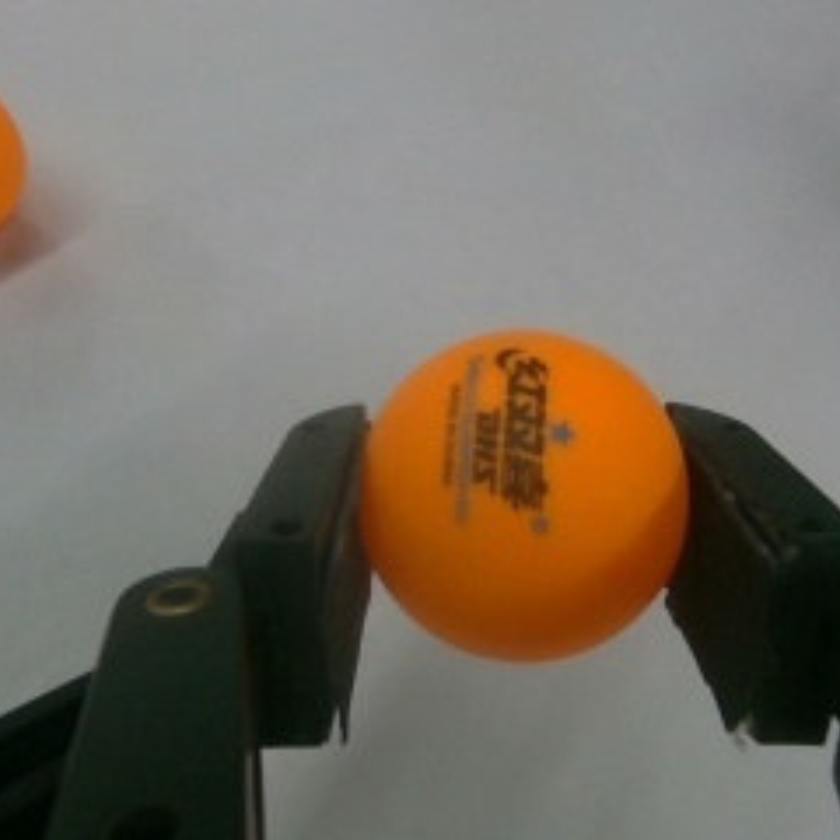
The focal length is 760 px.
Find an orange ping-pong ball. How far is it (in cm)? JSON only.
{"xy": [526, 474], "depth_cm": 6.6}
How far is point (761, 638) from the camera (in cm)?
7.1
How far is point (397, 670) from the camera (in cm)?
16.0
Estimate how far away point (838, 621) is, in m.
0.070
